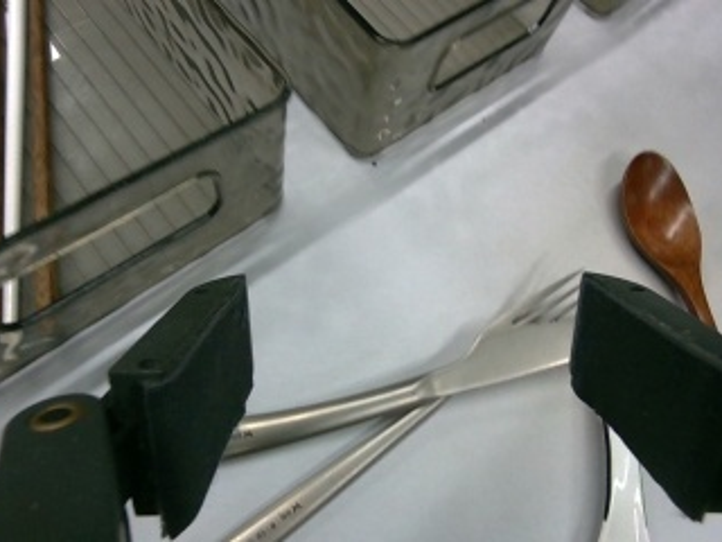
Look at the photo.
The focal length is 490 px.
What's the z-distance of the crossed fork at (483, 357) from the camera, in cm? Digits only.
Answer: 20.6
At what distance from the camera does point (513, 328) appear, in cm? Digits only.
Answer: 21.0
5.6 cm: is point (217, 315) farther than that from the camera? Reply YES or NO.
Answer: YES
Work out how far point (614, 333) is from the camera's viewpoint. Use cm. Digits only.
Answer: 8.6
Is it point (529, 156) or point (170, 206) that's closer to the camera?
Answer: point (170, 206)
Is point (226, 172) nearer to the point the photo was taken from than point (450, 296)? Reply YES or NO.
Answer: YES
